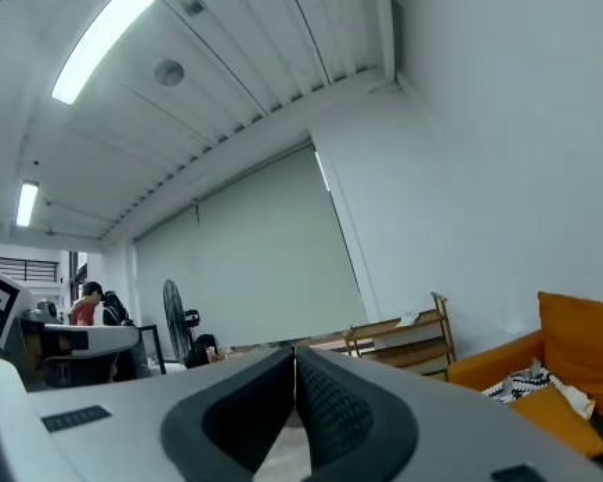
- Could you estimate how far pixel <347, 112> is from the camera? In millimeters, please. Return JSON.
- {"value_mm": 1847}
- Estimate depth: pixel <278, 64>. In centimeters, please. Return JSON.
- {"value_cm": 153.1}
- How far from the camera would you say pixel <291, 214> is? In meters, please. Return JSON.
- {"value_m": 2.092}
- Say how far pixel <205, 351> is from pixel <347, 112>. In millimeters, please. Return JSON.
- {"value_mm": 2949}
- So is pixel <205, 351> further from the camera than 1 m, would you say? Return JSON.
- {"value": true}
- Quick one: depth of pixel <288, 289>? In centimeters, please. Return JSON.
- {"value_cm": 199.2}
